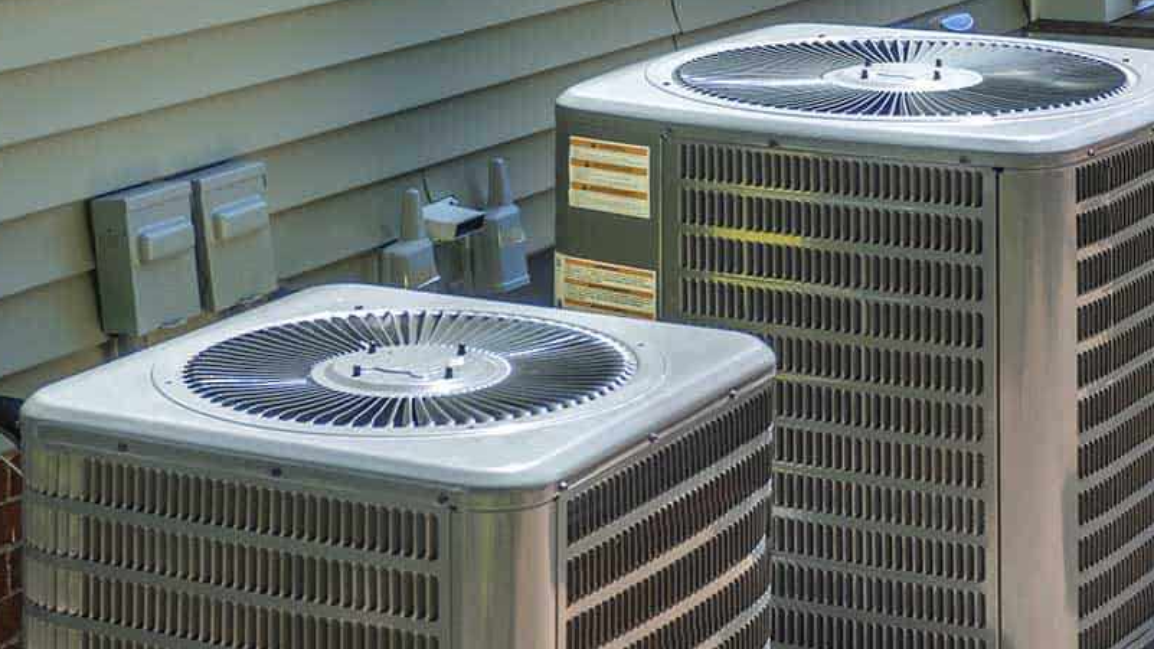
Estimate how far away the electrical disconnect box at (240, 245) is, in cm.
402.7
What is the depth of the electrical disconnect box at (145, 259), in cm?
380.7
